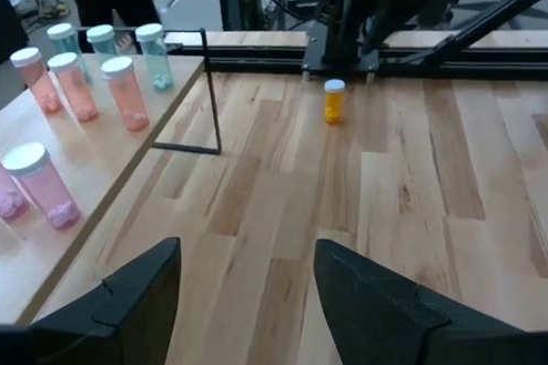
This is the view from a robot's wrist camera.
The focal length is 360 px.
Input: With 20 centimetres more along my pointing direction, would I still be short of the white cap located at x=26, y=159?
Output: No.
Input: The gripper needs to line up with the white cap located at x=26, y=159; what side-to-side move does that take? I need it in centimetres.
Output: 12.9 centimetres to the left.
